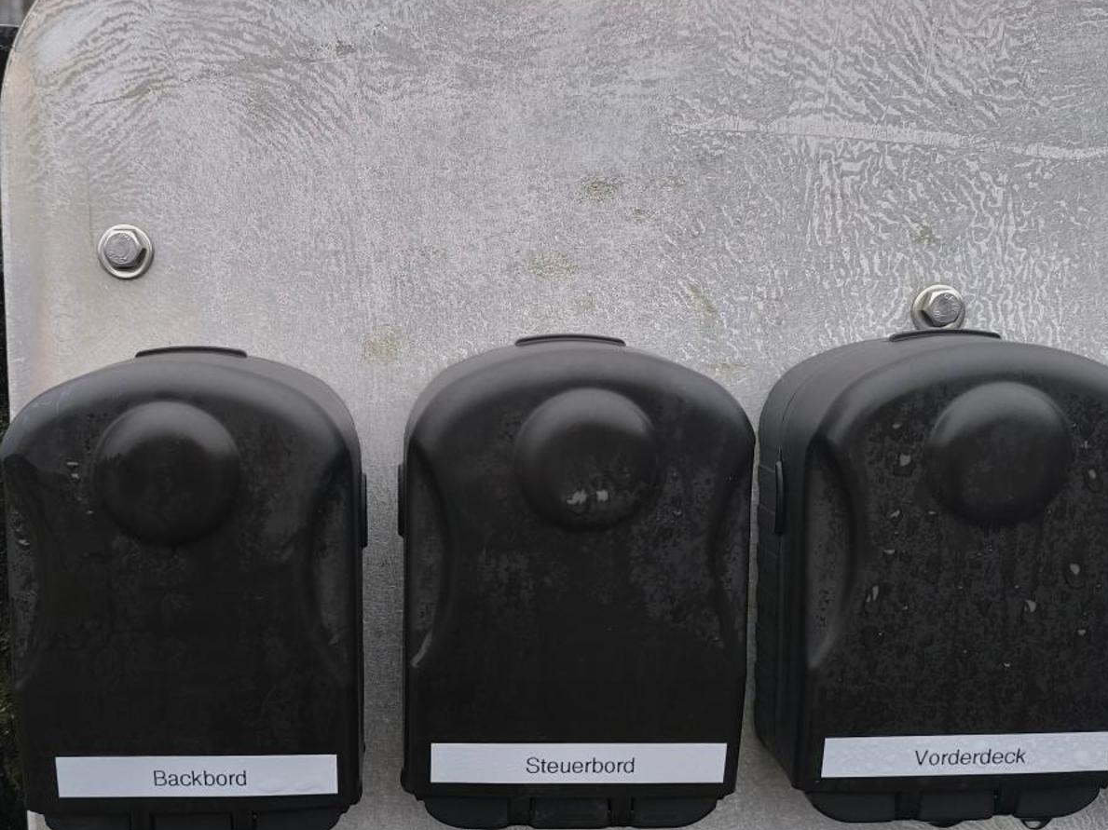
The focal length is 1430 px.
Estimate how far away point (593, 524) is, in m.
0.36
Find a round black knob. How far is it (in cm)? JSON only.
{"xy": [999, 453], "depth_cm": 35.5}
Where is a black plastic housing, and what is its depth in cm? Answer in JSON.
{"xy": [188, 598], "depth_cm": 35.9}
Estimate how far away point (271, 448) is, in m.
0.35
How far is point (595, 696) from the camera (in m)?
0.37
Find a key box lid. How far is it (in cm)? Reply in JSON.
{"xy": [574, 587], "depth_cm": 36.3}
